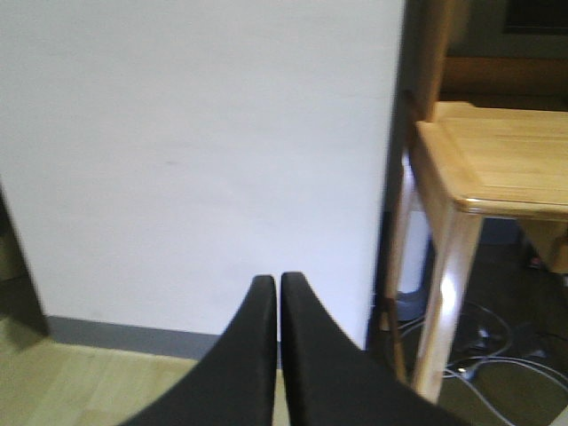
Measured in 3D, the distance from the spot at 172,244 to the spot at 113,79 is 0.393 meters.
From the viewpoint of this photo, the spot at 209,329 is 1.157 meters away.
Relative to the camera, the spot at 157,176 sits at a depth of 0.960 meters.
